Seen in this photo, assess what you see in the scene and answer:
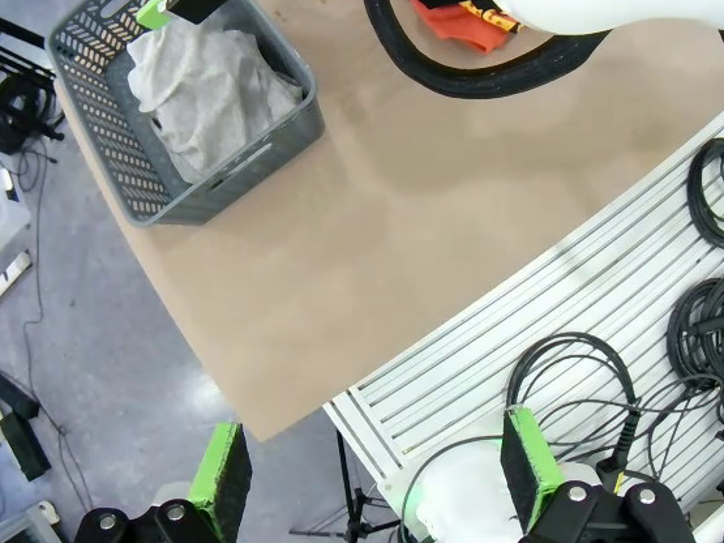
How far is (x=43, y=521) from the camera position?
138.6 cm

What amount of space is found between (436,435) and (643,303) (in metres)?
0.380

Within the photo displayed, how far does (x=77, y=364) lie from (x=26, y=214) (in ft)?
2.013

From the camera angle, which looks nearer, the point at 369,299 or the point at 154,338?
the point at 369,299

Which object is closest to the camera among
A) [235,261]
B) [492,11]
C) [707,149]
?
[492,11]

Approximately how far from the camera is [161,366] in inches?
57.86

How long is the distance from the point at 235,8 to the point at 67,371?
1540 mm

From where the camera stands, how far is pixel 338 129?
526 mm

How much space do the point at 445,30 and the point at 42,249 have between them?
5.465 feet

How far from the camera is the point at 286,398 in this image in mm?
535

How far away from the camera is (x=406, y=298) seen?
52.3 cm

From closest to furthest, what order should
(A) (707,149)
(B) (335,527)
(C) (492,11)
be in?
(C) (492,11), (A) (707,149), (B) (335,527)

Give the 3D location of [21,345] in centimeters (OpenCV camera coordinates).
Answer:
(-135.8, 28.8, 151.7)

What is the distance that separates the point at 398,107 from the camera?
20.47 inches

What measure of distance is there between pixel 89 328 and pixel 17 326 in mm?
397

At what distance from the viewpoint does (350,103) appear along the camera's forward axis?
524 mm

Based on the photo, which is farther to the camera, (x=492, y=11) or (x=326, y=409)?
(x=326, y=409)

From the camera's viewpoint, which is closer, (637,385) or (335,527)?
(637,385)

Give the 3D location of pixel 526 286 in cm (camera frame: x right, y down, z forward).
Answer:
(23.6, 2.1, 65.0)

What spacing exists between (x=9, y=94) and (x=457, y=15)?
191.7 centimetres

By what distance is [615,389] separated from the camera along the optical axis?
639 mm

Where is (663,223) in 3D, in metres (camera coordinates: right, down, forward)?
(0.473, -0.076, 0.634)

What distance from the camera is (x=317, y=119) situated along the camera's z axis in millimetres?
473
